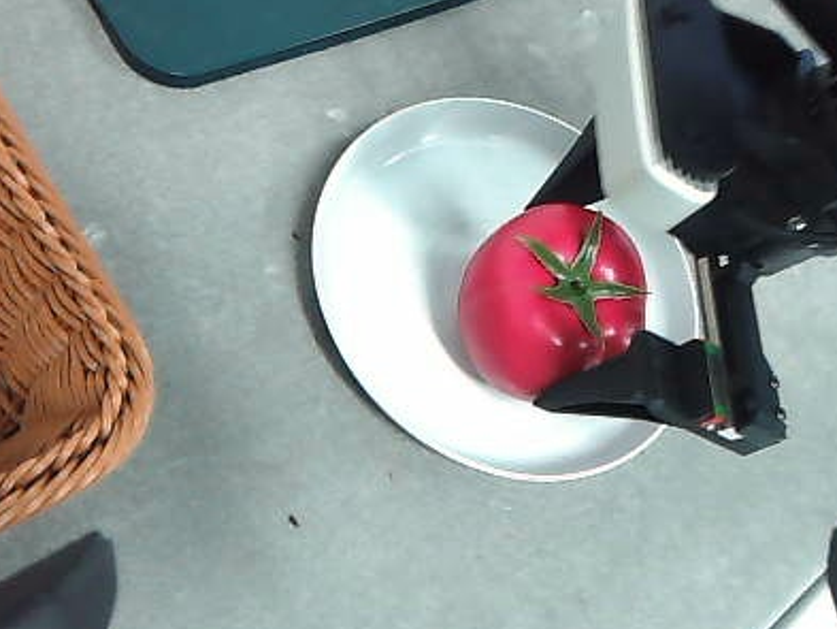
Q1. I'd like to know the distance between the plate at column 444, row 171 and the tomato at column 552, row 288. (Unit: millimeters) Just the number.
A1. 114

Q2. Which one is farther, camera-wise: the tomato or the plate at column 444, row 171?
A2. plate

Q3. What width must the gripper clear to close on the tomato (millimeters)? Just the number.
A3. 78

